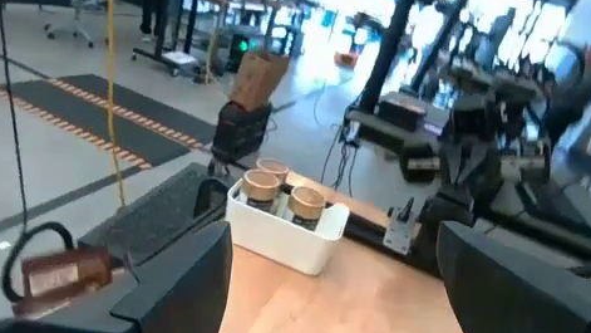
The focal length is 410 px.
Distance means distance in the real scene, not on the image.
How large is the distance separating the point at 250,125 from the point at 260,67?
40.5cm

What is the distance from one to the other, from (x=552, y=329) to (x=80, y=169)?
253.0 centimetres

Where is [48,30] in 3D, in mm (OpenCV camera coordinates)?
(-2635, -1444, 4337)

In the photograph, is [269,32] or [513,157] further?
[269,32]

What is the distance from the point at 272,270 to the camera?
2.104 ft

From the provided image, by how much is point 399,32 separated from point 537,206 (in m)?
0.571

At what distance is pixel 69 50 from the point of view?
400.5cm

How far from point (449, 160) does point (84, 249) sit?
1.452 ft

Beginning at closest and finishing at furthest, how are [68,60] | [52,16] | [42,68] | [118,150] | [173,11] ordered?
[118,150] < [42,68] < [68,60] < [173,11] < [52,16]

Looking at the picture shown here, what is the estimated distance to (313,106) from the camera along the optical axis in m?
4.638

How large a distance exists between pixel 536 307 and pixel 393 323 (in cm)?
59.4

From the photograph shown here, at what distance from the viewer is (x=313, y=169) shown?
3123mm

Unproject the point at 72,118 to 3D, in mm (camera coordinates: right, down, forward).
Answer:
(-1524, -324, 2772)

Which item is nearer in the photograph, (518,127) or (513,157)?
(513,157)

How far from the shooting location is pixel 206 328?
8.5 cm

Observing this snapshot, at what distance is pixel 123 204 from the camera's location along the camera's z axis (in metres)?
2.080

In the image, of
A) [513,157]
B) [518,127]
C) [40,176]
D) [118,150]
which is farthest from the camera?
[118,150]

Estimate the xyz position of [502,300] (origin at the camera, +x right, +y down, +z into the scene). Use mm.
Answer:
(40, 26, 78)

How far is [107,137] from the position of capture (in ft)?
8.773

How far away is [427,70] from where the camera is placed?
1.047 metres

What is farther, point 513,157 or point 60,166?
point 60,166

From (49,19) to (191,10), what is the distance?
71.25 inches

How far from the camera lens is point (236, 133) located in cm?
273.7
